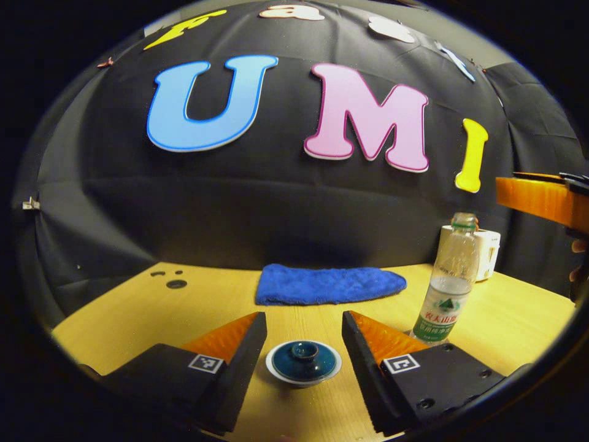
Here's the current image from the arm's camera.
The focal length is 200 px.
direct distance the surface at <369, 101>–the surface at <408, 234> - 43.6 cm
nearer item, the surface at <377, 304> vs the surface at <408, 234> - The surface at <377, 304>
measured depth of the surface at <350, 295> - 36.8 cm
depth to the surface at <374, 121> - 38.8 cm
the surface at <369, 101> distance to camera - 37.2 cm
